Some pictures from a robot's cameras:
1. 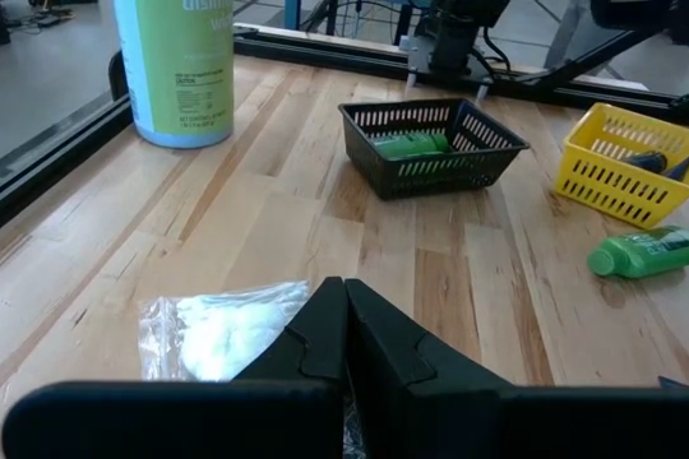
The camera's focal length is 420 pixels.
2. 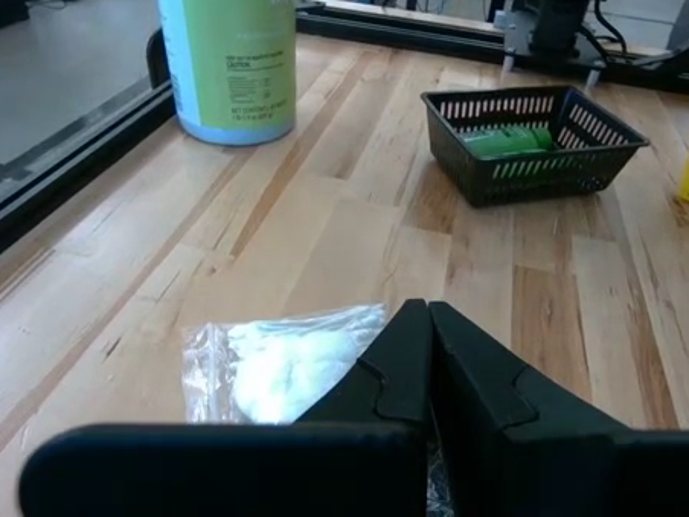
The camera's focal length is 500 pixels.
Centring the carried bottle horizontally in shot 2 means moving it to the right.
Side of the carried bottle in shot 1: left.
